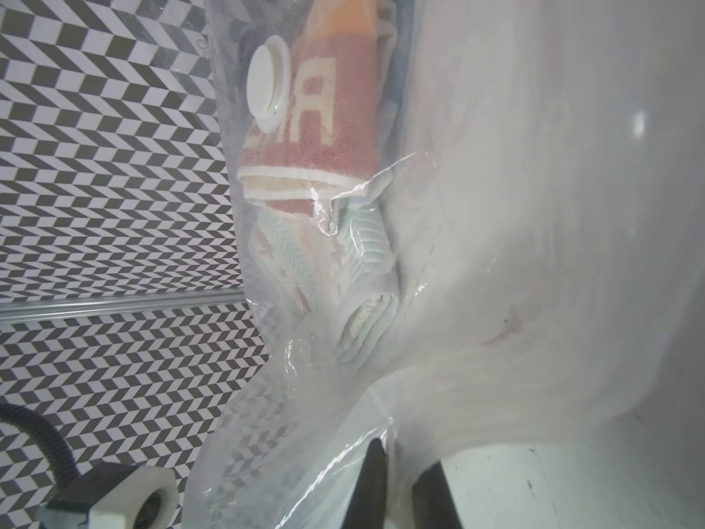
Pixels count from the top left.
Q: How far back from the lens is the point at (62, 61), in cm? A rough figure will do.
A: I'd estimate 34 cm.
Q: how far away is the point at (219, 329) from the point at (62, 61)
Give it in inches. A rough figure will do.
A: The distance is about 24 in.
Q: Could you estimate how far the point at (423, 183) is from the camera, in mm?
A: Maybe 147 mm.
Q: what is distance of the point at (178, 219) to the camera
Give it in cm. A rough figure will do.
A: Maybe 60 cm.
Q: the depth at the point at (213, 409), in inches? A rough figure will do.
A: Approximately 30 in.
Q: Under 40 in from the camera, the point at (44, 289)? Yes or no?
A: Yes.
